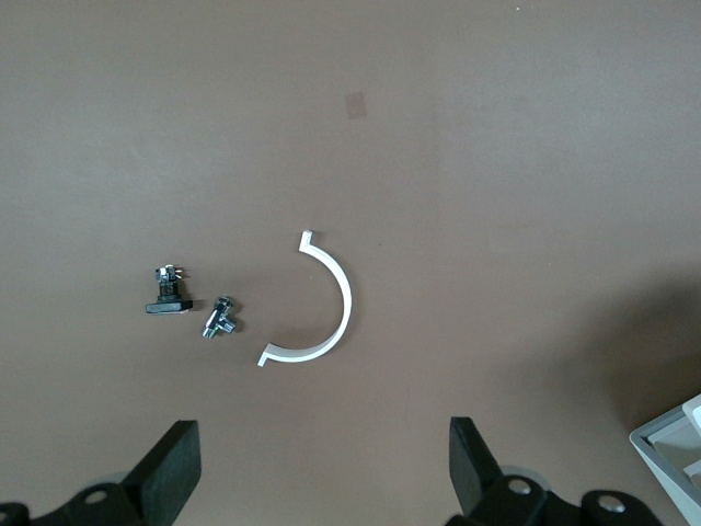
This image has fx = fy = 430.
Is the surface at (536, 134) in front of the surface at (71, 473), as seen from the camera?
yes

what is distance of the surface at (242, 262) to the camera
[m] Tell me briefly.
About 0.564m.

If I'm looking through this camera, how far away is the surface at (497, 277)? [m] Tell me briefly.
0.543m.

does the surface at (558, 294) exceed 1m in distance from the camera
no

